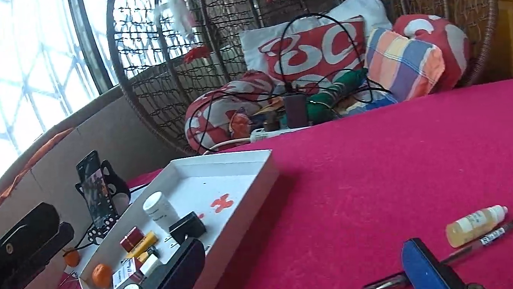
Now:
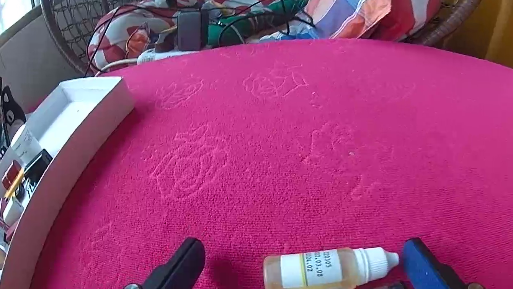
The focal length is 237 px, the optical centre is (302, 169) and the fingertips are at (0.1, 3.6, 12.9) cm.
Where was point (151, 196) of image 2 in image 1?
[345, 225]
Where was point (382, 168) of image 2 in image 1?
[480, 171]
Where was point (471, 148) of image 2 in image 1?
out of view
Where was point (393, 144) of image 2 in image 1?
[482, 157]
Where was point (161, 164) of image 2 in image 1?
[340, 205]
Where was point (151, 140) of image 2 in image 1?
[316, 193]
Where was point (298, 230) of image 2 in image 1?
[453, 214]
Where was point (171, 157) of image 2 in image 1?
[347, 199]
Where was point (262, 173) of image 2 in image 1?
[417, 193]
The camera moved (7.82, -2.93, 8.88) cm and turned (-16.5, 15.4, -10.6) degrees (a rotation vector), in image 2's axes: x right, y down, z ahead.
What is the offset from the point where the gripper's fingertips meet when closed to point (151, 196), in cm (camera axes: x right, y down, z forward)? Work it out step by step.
Match in image 1: (345, 225)
Lens distortion: too large to triangulate
Depth ≈ 13.8 cm
Right of the camera ≈ -10.4 cm
Down from the camera ≈ 1.8 cm
Offset = (right, down, depth) - fingertips = (-10.4, 1.8, 13.8) - (0.1, 3.6, 12.9) = (-10.5, -1.8, 0.9) cm
If I closed now, would that point be between the fingertips? no
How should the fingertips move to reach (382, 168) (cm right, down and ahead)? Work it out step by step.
Match in image 1: (480, 171)
Lens distortion: too large to triangulate
Depth ≈ 14.4 cm
Right of the camera = (x - centre x) × depth / focal length = (382 - 302) × 14.4 / 237 = 4.9 cm
Down from the camera = (y - centre y) × depth / focal length = (168 - 169) × 14.4 / 237 = -0.1 cm
Offset = (right, down, depth) - fingertips = (4.9, -0.1, 14.4) - (0.1, 3.6, 12.9) = (4.8, -3.7, 1.5) cm
If I closed now, would that point be between the fingertips? no
